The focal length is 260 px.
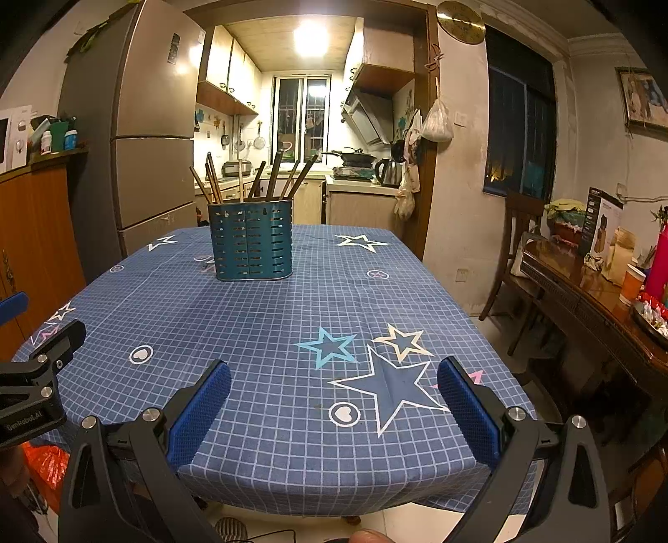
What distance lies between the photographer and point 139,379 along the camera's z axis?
215mm

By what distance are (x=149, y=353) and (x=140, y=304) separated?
152mm

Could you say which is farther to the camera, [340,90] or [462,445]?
[340,90]

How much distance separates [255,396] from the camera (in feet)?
0.74

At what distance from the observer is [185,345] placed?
0.28m

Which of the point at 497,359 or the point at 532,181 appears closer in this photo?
the point at 497,359

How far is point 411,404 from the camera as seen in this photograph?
8.68 inches

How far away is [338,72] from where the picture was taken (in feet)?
8.62

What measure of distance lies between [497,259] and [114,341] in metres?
1.98

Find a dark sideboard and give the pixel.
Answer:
(606, 300)

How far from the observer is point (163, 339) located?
28.4cm

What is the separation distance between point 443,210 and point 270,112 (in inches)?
111.73

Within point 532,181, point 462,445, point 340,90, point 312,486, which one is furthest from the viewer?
point 340,90

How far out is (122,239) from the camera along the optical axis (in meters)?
0.71

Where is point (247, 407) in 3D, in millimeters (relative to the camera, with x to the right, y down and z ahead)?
(-79, 114, 212)

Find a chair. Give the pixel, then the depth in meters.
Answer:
[518, 250], 1.394 meters

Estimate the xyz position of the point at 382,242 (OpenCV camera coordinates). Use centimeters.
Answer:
(13.7, -11.5, 69.4)

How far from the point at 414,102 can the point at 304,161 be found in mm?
2284

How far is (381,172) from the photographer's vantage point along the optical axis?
1705 mm
